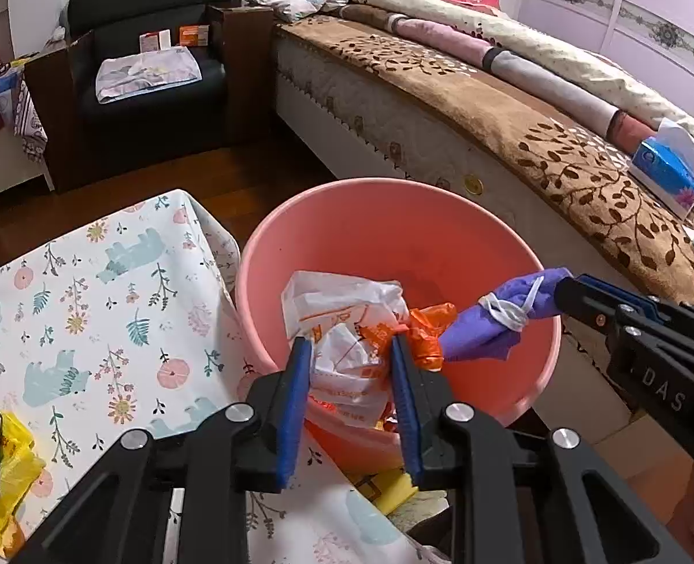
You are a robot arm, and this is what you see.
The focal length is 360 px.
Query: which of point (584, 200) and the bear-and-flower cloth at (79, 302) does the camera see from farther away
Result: Point (584, 200)
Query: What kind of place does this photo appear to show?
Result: a room in a home
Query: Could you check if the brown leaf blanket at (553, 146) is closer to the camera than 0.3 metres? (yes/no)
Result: No
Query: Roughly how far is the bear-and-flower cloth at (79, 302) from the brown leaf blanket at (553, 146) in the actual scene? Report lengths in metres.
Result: Approx. 0.627 metres
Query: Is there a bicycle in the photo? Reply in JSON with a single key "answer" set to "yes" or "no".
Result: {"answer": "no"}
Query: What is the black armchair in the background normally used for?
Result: It is normally used for sitting on.
